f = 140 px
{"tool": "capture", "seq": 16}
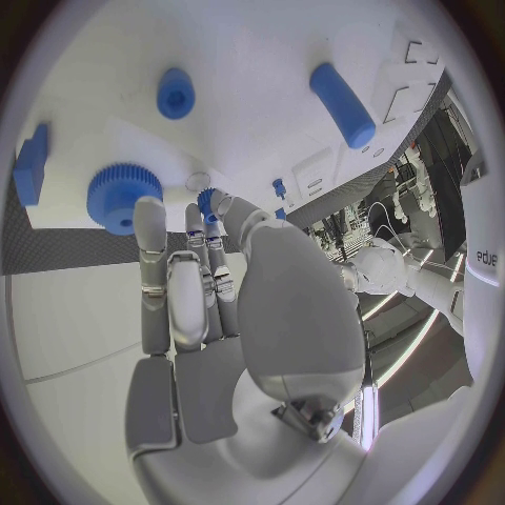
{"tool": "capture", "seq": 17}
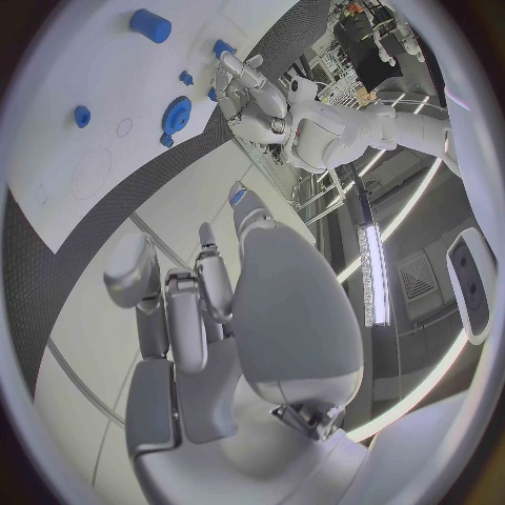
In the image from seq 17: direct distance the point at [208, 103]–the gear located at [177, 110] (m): 0.12
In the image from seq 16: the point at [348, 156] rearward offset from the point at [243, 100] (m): 0.09
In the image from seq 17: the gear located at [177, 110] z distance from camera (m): 0.18
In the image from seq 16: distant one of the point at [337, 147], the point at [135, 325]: point at [135, 325]
